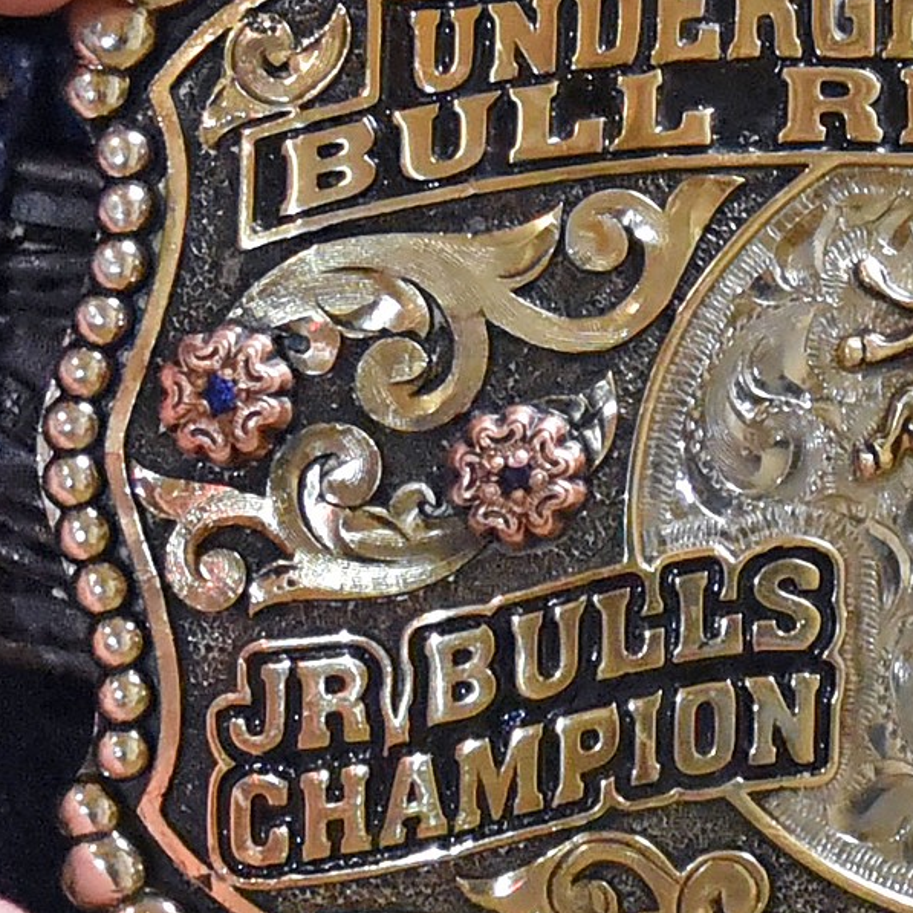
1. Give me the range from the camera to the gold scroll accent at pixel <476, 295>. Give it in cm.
20.3 centimeters
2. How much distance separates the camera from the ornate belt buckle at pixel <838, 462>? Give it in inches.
7.9 inches
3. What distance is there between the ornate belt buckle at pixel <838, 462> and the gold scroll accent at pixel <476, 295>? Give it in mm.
29 millimeters
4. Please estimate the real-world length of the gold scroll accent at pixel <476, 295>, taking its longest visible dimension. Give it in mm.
37 millimeters
